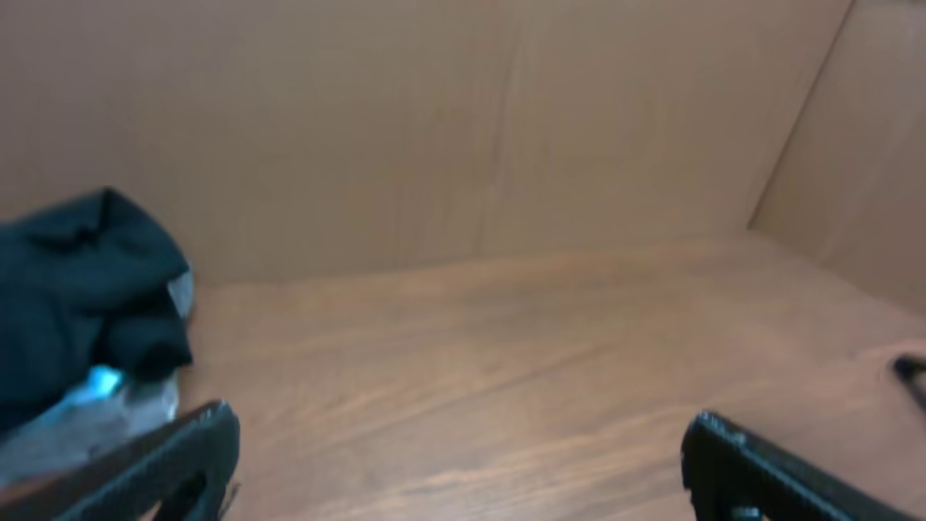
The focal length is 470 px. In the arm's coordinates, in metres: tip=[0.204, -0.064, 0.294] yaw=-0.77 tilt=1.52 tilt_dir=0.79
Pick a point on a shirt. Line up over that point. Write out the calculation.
Shirt: at (80, 290)
Where the gripper would land: below the picture
Error right in the picture: about -0.279 m
Error up in the picture: about 0.236 m
Picture right, in the arm's axes = (cos(yaw), sin(yaw)) = (cos(-0.77), sin(-0.77)) = (0.718, -0.696)
Picture up, in the arm's axes = (-sin(yaw), cos(yaw)) = (0.696, 0.718)
Move = error right * picture right + error up * picture up = -0.279 * (0.718, -0.696) + 0.236 * (0.696, 0.718) = (-0.036, 0.364) m
Target = tip + move = (0.204, -0.064) + (-0.036, 0.364) = (0.168, 0.300) m
Length of the move = sqrt((-0.036)^2 + 0.364^2) = 0.366 m
Lined up before the move (within 0.02 m)? 0.366 >= 0.02, so no
